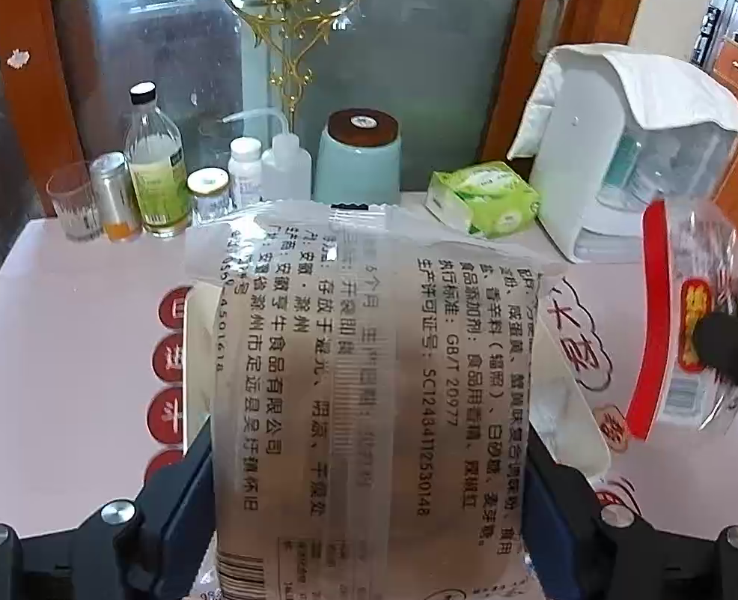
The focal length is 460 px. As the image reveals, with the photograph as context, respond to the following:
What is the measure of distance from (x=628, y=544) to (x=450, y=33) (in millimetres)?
623

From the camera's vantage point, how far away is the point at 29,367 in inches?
15.93

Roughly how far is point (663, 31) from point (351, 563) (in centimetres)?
78.6

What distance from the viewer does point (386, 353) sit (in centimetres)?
9.2

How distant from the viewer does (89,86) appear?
1.553ft

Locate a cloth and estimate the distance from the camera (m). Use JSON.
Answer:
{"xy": [649, 79], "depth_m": 0.404}

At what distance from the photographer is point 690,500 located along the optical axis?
14.64 inches

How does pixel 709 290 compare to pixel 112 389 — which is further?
pixel 112 389

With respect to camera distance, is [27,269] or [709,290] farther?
[27,269]

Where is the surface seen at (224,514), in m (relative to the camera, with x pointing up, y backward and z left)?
(-0.044, -0.084, 0.029)

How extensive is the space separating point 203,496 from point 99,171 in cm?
53.0

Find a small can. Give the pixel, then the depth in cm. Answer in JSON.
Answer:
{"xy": [113, 197], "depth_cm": 50.0}

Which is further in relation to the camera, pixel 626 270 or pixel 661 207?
pixel 626 270

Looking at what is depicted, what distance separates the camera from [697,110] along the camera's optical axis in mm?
417

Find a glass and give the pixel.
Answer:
[74,205]

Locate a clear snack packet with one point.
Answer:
(364, 396)

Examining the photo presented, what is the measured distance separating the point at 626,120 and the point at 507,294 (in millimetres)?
453

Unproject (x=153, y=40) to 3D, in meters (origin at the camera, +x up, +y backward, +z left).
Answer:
(0.321, -0.458, 0.265)

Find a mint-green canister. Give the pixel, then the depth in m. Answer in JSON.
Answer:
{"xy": [358, 156], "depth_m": 0.518}

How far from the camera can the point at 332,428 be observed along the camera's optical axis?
8.8 centimetres

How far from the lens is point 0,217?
1.247m

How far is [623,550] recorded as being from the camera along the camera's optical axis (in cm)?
6.2

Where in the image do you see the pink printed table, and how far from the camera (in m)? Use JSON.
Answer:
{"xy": [64, 359], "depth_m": 0.419}
